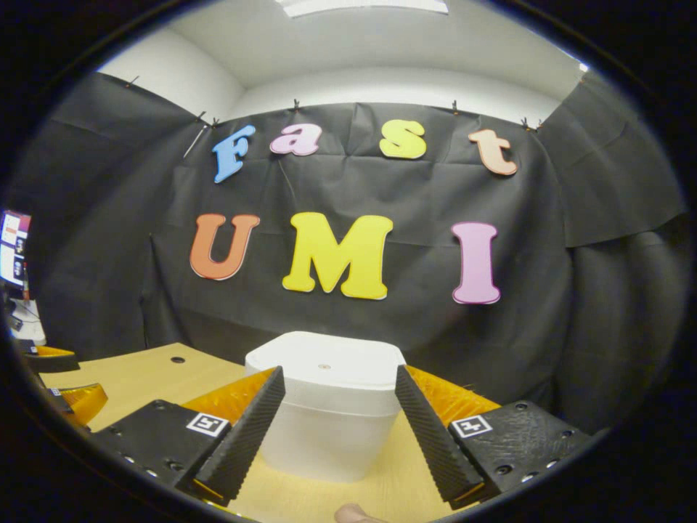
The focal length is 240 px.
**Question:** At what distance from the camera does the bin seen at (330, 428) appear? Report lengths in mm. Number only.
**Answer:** 210

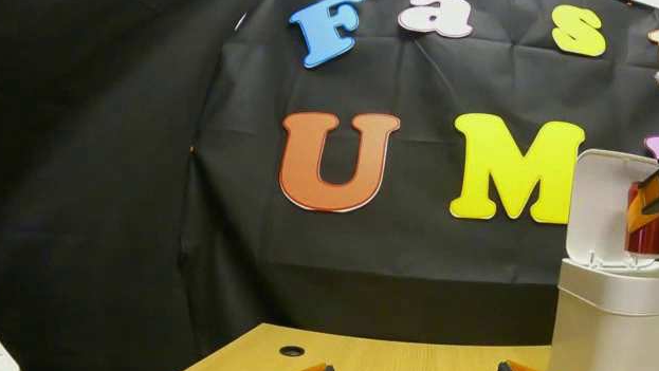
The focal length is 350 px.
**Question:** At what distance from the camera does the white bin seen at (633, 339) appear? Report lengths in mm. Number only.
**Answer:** 185

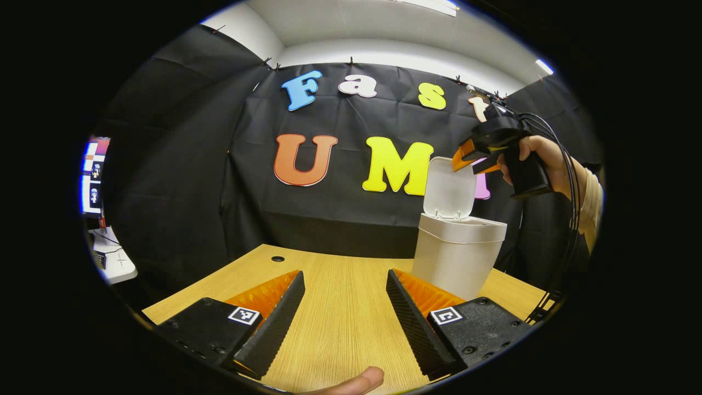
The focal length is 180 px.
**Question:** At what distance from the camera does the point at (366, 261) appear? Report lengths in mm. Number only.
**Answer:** 659

